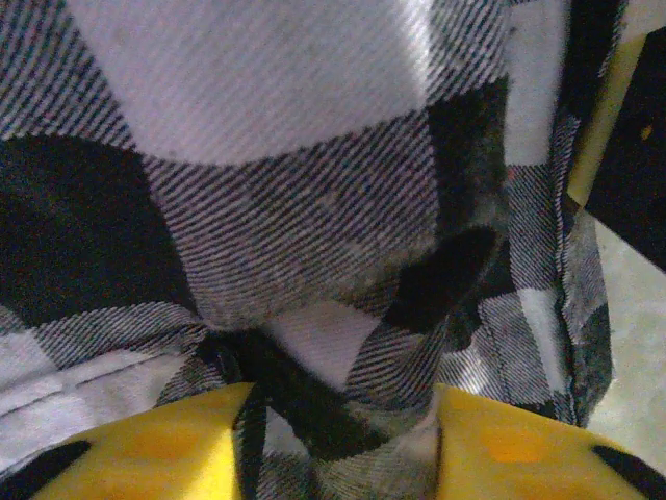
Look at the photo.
Question: Who is nearer to the camera, pixel (x=638, y=120) or pixel (x=651, y=369)?
Answer: pixel (x=638, y=120)

Question: Looking at this photo, what's the depth of pixel (x=598, y=440) (cm)?
Answer: 6.5

Question: quick q: pixel (x=235, y=484) farther from cam than pixel (x=633, y=310)?
Answer: No

Question: Estimate how far from the lens pixel (x=450, y=409) is. [cm]
Answer: 7.7

Question: Find the depth of pixel (x=613, y=144). [cm]
Answer: 8.6

